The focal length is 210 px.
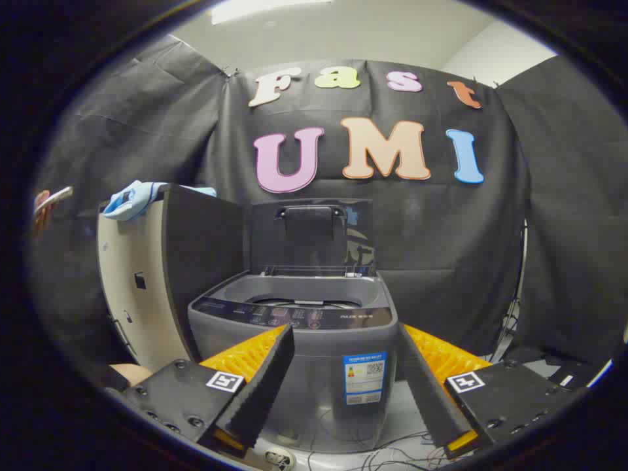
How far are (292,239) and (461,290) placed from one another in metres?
0.713

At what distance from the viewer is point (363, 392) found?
0.250m

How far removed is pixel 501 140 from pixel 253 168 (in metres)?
1.210

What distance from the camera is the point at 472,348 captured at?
0.715 m

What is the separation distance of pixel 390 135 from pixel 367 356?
0.824 metres

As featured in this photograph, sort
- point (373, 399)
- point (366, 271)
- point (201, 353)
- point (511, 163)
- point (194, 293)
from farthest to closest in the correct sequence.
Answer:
point (511, 163)
point (366, 271)
point (194, 293)
point (201, 353)
point (373, 399)

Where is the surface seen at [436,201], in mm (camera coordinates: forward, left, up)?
(709, -458, 157)

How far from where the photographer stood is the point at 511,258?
682 millimetres

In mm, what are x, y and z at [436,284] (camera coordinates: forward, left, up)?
(712, -469, -217)

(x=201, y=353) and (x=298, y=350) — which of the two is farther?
(x=201, y=353)

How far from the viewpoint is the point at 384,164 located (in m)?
0.715

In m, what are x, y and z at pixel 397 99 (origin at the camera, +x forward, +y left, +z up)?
(0.719, -0.331, 0.711)

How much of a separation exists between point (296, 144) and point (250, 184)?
258mm

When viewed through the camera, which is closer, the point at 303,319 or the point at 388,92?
the point at 303,319

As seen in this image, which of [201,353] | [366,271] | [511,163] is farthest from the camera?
[511,163]

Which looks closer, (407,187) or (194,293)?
(194,293)

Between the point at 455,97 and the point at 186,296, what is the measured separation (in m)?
1.393

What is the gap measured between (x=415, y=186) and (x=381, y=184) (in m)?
0.130

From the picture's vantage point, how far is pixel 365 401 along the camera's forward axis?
9.90 inches

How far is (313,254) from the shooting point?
22.25 inches

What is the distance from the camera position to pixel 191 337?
0.315m

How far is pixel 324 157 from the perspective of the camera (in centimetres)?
76.2

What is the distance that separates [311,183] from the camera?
2.573ft
